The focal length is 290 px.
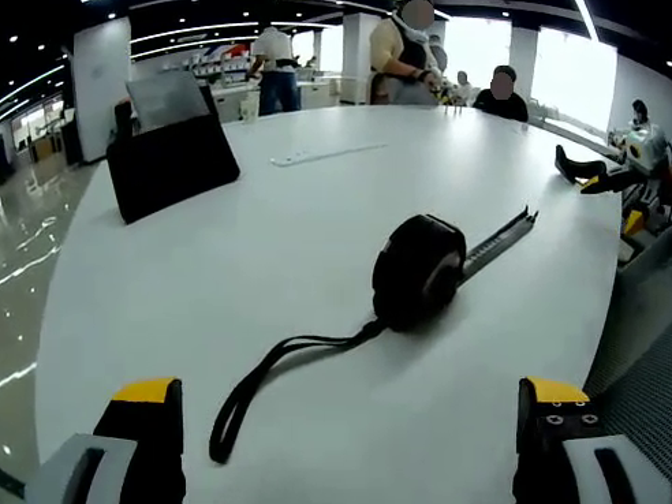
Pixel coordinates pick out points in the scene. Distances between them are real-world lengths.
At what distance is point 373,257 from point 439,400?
17.8 centimetres

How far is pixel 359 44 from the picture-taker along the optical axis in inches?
193.74

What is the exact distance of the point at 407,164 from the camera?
0.583 metres

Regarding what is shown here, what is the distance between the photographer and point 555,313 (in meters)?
0.245

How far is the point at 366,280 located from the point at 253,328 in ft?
0.399

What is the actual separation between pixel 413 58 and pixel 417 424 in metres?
1.779

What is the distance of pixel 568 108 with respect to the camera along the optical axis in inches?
130.27

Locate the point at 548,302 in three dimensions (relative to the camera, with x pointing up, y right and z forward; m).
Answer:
(-0.059, 0.239, 0.259)

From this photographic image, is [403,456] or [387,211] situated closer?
[403,456]

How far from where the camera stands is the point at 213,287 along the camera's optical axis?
0.278 metres

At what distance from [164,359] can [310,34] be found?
7.486 m

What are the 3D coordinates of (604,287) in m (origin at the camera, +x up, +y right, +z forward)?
(-0.051, 0.364, 0.265)

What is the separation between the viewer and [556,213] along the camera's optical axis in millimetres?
430

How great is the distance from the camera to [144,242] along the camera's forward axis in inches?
13.50

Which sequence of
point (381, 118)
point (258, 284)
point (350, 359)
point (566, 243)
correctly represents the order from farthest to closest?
1. point (381, 118)
2. point (566, 243)
3. point (258, 284)
4. point (350, 359)

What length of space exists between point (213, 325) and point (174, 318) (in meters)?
0.045

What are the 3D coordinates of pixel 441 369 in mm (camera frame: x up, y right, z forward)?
(-93, 81, 203)

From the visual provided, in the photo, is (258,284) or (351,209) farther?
(351,209)

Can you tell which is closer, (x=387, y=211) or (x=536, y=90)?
(x=387, y=211)

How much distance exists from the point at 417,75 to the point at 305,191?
1316 millimetres

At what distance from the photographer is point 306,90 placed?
3413 mm

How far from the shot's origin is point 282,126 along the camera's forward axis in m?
0.887

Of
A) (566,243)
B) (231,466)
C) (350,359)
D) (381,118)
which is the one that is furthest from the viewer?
(381,118)
